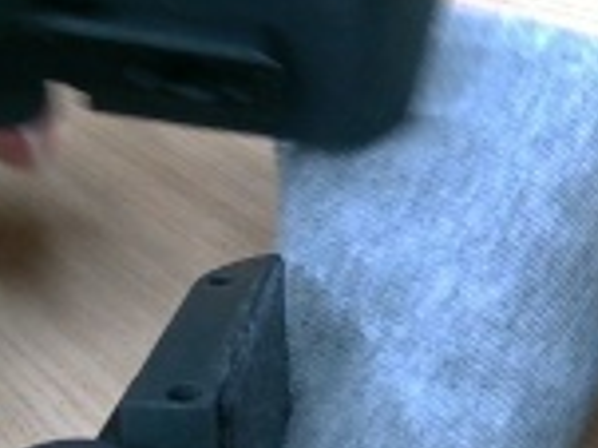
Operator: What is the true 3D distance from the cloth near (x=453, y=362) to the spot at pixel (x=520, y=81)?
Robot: 0.028 metres
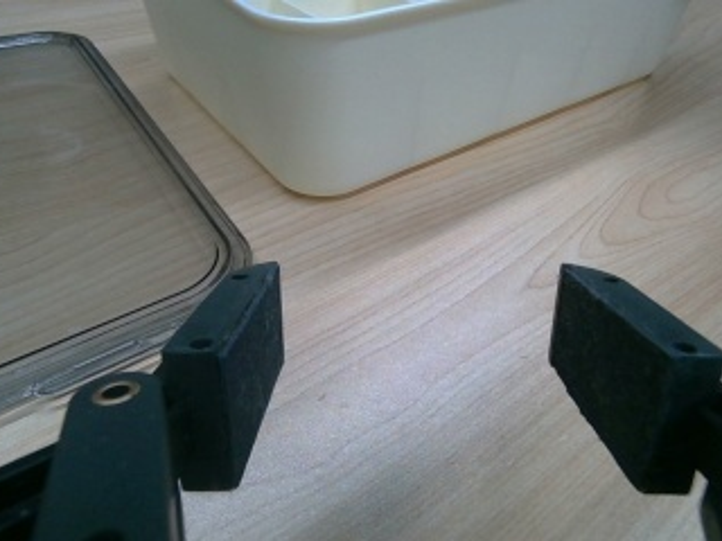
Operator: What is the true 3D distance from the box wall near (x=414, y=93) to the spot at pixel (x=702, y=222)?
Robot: 0.139 metres
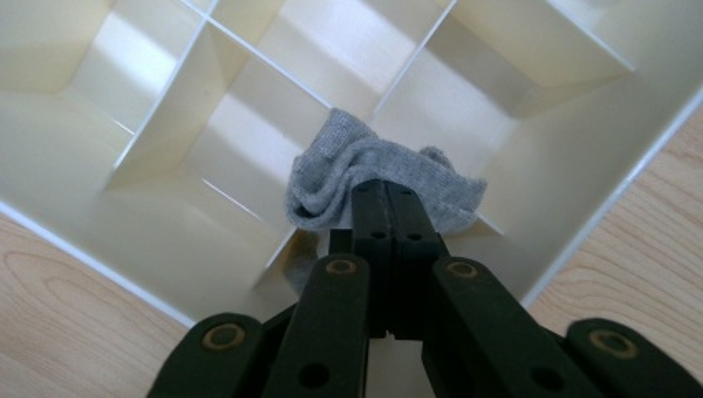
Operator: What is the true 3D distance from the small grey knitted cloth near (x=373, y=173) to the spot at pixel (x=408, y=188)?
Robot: 0.011 metres
